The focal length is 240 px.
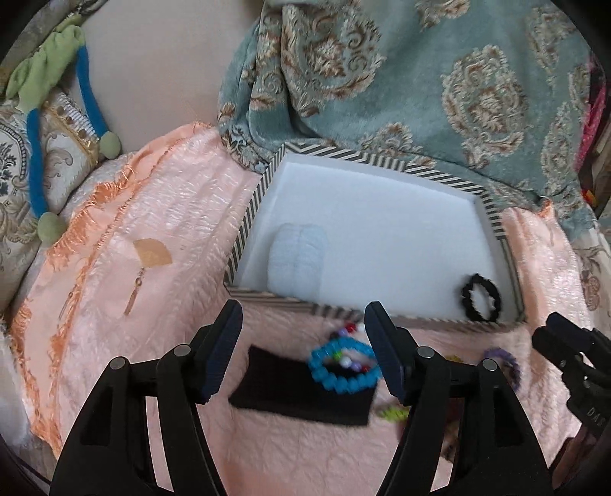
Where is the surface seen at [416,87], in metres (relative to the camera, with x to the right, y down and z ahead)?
(0.185, -0.263, 0.281)

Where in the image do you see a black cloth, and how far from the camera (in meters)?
(298,397), 0.138 meters

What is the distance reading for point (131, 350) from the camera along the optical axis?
0.171 m

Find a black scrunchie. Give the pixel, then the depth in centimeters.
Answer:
(480,297), 21.7 centimeters

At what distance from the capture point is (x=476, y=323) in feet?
0.552

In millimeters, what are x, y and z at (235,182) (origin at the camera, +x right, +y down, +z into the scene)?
(-95, -98, 320)

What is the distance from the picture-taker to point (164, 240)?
256mm

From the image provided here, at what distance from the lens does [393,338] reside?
8.2 centimetres

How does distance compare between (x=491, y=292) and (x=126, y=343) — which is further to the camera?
(x=491, y=292)

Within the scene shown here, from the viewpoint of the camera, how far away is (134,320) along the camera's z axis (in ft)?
0.636

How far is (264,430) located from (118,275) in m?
0.234

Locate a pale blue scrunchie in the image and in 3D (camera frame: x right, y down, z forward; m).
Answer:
[296,261], at (-0.005, 0.009, 0.193)

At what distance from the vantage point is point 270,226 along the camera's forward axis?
267 millimetres

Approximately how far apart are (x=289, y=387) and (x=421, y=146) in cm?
38.2

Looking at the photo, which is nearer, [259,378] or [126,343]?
[259,378]

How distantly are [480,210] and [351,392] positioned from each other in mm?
331

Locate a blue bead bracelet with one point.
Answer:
(344, 368)

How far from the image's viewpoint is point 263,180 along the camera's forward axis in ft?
0.870

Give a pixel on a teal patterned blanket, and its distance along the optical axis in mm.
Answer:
[420, 76], 268 mm

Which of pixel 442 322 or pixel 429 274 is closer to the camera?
pixel 442 322

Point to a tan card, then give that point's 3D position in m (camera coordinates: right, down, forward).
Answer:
[153, 254], at (-0.179, 0.005, 0.243)

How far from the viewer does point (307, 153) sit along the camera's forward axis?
1.044 ft

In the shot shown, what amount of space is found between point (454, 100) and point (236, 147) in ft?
1.229
